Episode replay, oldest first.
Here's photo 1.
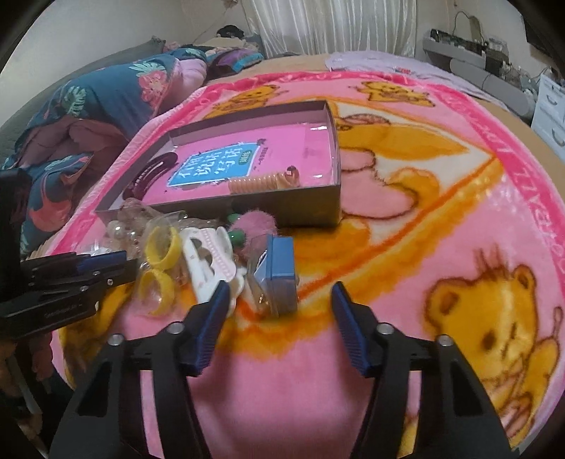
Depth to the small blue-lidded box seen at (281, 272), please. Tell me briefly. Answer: Looks like 108 mm.
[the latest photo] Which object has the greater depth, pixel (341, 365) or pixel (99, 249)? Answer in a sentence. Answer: It would be pixel (99, 249).
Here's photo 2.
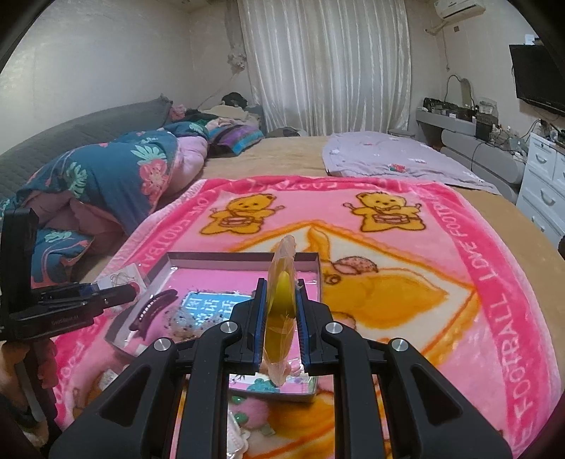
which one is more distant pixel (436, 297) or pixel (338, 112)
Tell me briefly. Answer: Pixel (338, 112), by depth.
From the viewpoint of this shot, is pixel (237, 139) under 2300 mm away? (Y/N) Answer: Y
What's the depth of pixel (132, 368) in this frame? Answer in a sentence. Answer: I'd estimate 47 mm.
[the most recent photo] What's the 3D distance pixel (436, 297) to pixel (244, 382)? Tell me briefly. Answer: Estimated: 302 mm.
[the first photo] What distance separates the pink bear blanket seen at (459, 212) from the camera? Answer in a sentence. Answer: The camera is 154 mm from the pink bear blanket seen at (459, 212).
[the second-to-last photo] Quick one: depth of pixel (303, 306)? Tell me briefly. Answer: 132 mm from the camera.
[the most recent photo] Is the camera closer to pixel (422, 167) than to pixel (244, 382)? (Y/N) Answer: N
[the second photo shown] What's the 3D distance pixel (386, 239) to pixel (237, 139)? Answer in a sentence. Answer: The distance is about 1159 mm.
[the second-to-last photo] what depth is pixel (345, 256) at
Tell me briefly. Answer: Depth: 153 mm.
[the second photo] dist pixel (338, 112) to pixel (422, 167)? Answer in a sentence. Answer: It's about 1960 mm.
